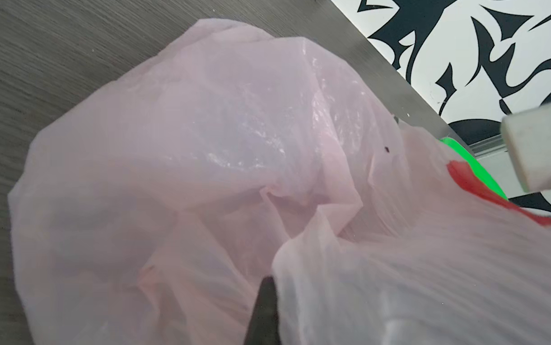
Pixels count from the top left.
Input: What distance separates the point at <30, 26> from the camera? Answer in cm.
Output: 18 cm.
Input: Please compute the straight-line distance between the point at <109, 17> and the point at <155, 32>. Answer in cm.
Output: 3 cm.
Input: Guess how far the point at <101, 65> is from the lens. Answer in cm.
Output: 20 cm.
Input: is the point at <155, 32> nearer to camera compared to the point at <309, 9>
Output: Yes.
